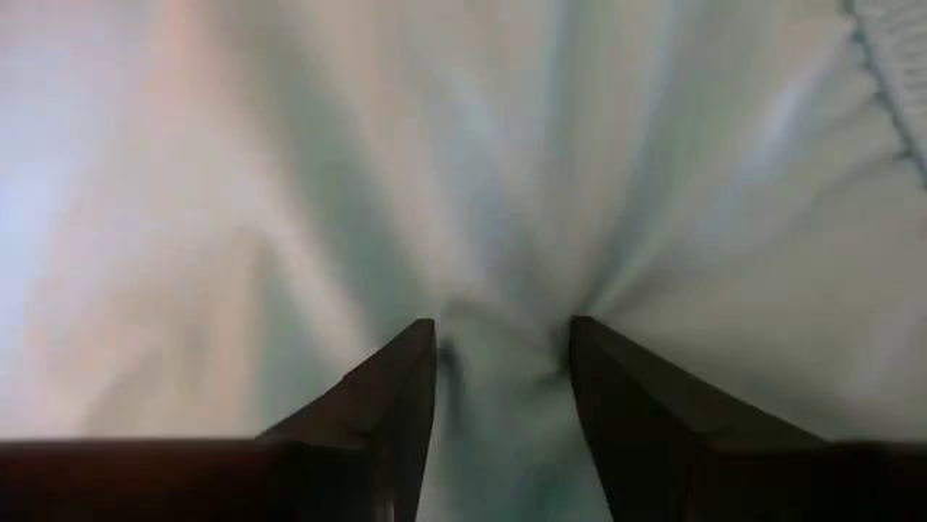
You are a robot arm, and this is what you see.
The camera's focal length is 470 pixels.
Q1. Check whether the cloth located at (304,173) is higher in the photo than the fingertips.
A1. Yes.

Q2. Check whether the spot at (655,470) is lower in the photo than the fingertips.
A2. Yes.

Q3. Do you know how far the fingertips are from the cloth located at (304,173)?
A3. Around 6.7 centimetres, I'd say.

